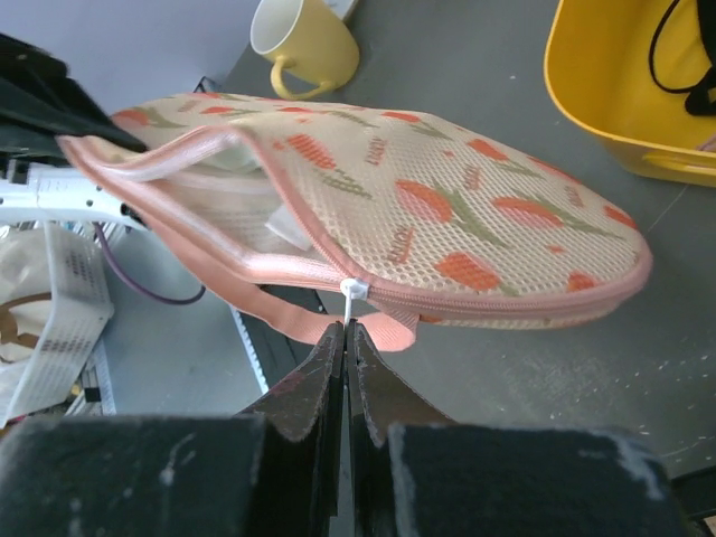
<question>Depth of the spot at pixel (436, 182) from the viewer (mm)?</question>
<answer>Roughly 193 millimeters</answer>
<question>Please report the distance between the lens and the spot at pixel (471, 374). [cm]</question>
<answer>Roughly 36.3 centimeters</answer>
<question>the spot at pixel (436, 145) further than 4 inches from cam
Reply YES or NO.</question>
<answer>YES</answer>
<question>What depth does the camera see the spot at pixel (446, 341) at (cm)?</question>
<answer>Roughly 38.2 centimeters</answer>
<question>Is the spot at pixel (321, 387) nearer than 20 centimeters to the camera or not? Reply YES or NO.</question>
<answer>YES</answer>
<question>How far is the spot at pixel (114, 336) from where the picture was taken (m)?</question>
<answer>Roughly 0.782 meters</answer>
